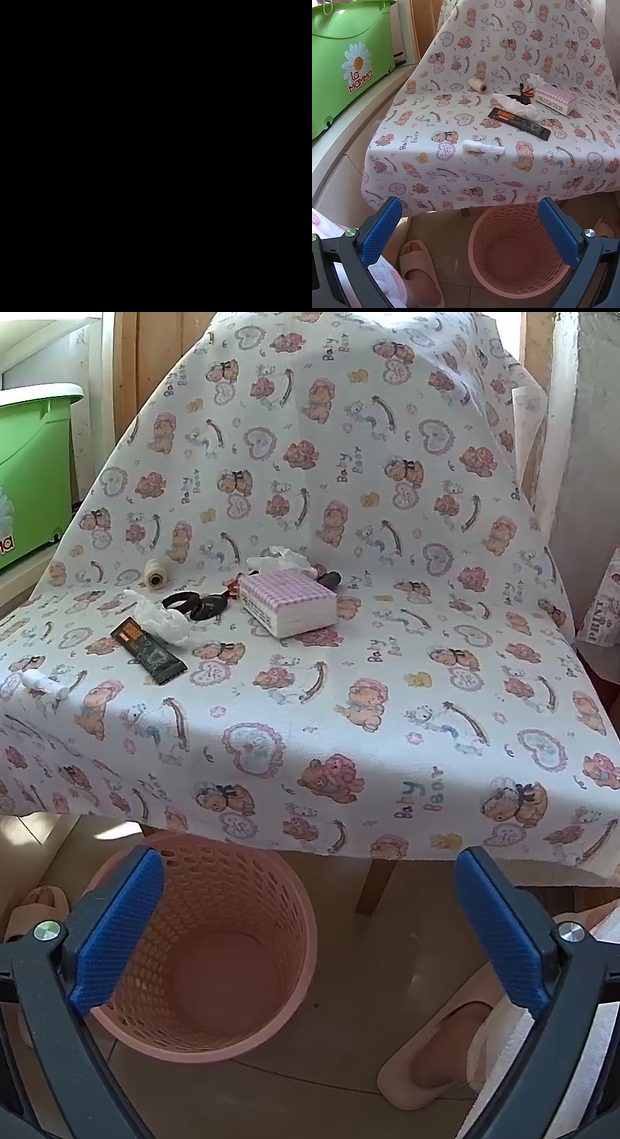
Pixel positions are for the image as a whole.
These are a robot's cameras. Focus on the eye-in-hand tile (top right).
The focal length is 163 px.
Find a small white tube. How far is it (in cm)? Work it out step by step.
Pixel: (484, 147)
Opposite edges: (462, 144), (505, 150)
Size in the image = √((505 - 462)² + (150 - 144)²) = 43 px
Real size ≈ 5.2 cm
Distance = focal length × real size / size in the image = 163 × 5.2 / 43 = 19.7 cm
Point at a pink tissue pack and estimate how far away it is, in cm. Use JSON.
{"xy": [557, 98], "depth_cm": 24.5}
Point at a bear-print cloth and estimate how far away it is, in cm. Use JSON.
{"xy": [459, 122], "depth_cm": 24.7}
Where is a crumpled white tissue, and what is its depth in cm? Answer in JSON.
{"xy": [520, 105], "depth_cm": 22.9}
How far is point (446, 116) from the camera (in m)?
0.263
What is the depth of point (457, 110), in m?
0.275
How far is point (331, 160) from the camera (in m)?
0.205
